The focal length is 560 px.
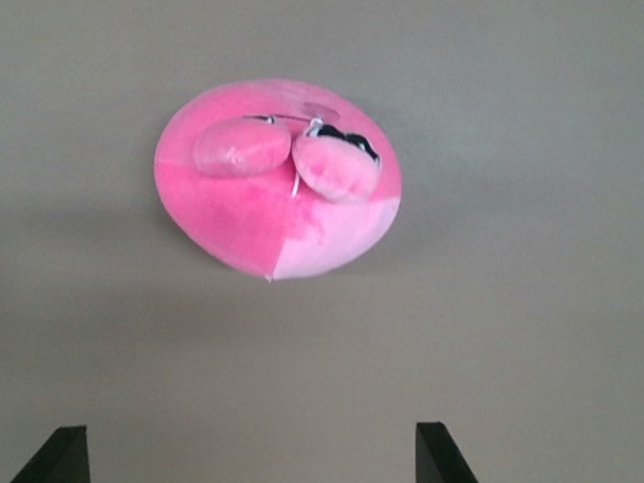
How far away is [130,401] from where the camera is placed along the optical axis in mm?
516

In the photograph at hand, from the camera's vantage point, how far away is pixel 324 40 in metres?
0.481

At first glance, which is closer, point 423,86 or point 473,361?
point 423,86

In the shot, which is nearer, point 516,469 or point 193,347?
point 193,347

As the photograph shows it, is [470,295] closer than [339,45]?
No

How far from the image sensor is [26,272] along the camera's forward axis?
494 mm

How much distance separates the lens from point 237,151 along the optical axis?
0.328 meters

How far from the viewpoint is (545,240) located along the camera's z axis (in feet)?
1.693

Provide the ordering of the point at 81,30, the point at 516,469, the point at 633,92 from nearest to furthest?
the point at 81,30 < the point at 633,92 < the point at 516,469

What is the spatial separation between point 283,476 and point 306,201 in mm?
311

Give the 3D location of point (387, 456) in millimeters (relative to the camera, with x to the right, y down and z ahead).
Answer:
(61, 204, 537)

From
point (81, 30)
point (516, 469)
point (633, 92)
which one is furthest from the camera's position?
point (516, 469)

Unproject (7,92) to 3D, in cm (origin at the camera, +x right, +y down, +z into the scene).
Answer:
(-27.8, -13.2, 47.1)

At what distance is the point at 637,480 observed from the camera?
0.553 m

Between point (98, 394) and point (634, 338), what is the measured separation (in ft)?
1.653

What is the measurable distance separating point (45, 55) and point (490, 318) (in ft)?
1.525

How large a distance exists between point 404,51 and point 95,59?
27.1 cm

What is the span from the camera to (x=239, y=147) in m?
0.327

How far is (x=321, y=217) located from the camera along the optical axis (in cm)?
36.0

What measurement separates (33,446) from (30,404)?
4.2 cm

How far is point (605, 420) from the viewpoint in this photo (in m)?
0.543

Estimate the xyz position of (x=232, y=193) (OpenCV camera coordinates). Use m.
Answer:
(-0.058, -0.031, 0.357)

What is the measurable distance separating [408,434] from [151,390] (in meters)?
0.246
